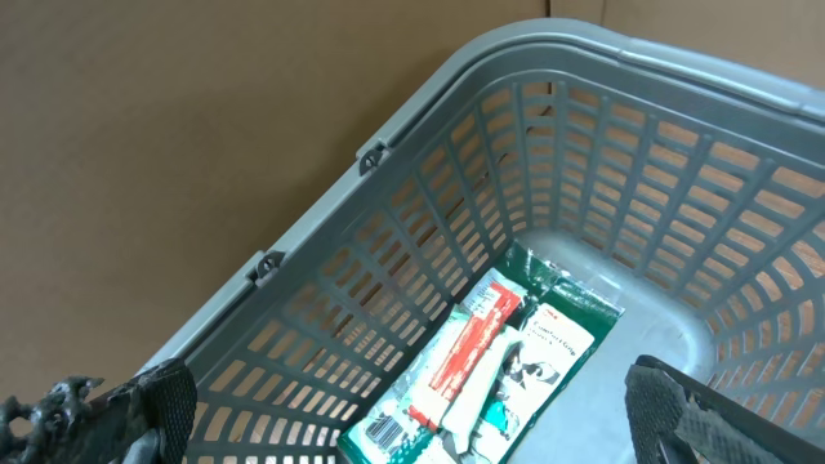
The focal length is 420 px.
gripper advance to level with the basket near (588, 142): 0.27 meters.
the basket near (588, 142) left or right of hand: Right.
